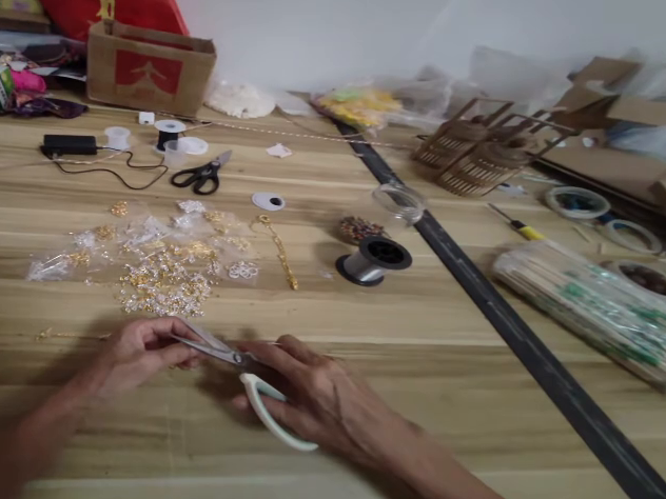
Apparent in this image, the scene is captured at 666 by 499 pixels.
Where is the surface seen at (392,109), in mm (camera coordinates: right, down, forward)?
(150, -479, 938)

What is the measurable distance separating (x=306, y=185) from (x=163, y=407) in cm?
51.3

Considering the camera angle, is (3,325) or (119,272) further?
(119,272)

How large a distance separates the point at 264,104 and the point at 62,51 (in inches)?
20.42

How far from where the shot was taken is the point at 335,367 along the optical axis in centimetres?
32.6

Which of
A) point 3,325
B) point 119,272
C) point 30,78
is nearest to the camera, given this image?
point 3,325

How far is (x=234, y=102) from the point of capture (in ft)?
2.488

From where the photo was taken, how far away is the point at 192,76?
574 millimetres

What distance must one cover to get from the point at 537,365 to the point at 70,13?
1.133 metres

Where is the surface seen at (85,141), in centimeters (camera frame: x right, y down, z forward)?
(-40.0, -24.5, 43.7)

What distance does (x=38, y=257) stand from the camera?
0.312 meters

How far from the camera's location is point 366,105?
2.978 ft

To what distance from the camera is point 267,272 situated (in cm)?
46.0

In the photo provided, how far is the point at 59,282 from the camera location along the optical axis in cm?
31.1

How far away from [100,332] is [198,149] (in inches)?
18.94

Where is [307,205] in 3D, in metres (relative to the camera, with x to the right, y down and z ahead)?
(-0.040, -0.102, 0.611)

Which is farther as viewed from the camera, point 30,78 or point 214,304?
point 30,78

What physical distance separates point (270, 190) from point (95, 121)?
426mm

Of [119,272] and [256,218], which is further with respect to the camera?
[256,218]

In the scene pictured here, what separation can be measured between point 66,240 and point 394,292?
46.2 cm

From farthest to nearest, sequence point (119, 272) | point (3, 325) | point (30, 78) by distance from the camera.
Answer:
point (30, 78) → point (119, 272) → point (3, 325)

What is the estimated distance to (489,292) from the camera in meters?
0.625

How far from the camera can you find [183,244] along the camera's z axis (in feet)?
1.379
